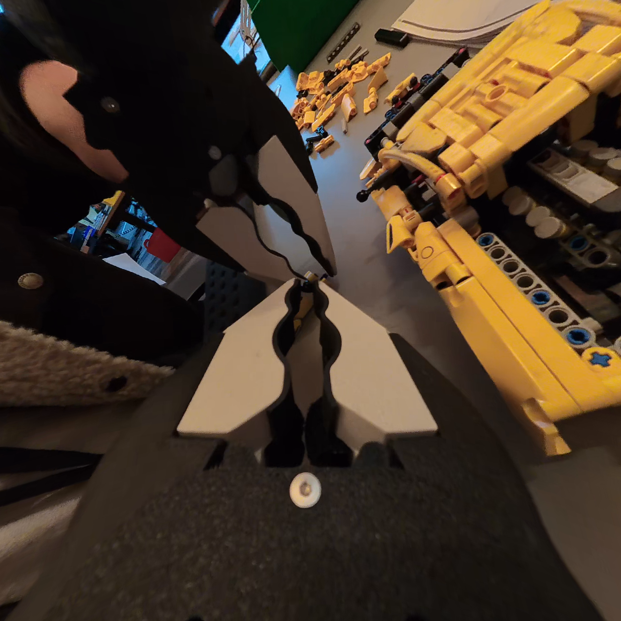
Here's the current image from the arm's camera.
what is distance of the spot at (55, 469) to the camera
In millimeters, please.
179

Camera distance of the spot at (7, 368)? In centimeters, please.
16.6

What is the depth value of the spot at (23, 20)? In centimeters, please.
6.9

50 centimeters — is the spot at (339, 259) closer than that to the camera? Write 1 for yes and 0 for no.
1

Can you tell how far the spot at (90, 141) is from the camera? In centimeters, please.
11.1

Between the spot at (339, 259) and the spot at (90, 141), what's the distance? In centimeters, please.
16.9

